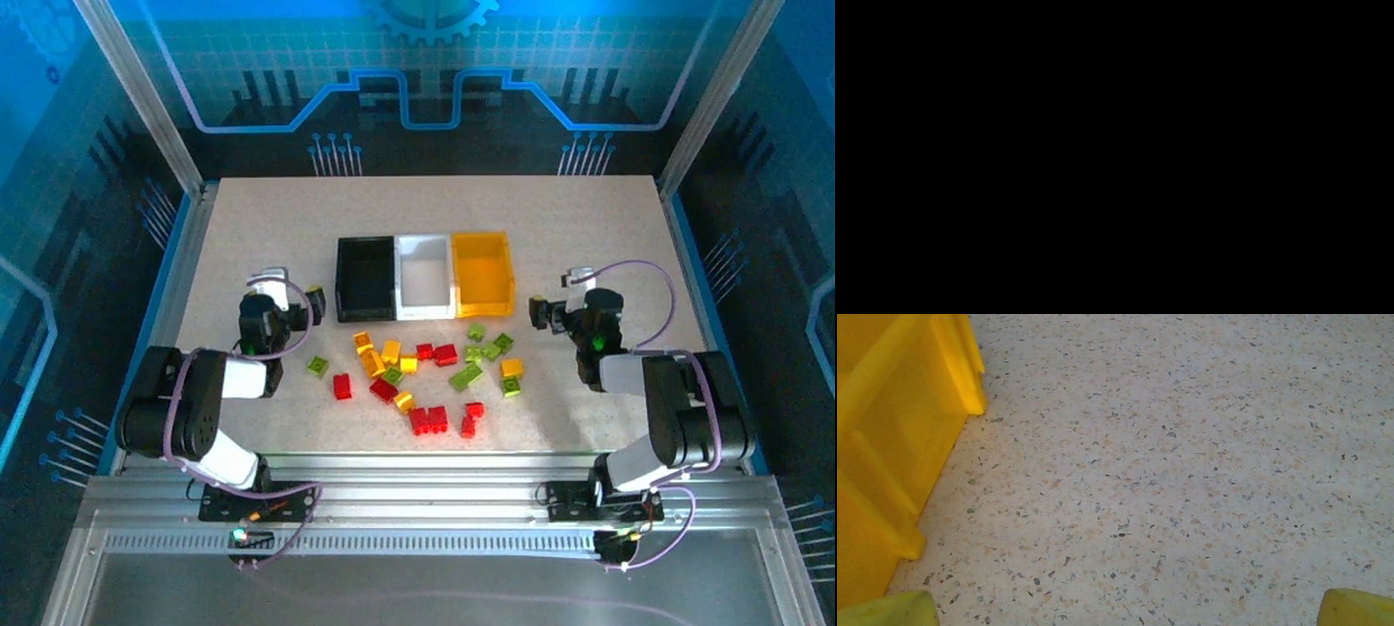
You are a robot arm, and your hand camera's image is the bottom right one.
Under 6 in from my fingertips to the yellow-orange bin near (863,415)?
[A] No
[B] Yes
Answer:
[B]
